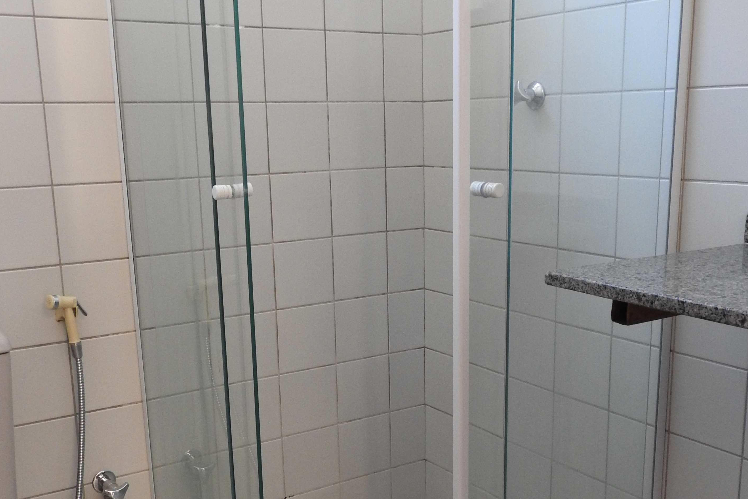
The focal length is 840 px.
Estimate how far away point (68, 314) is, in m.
1.663
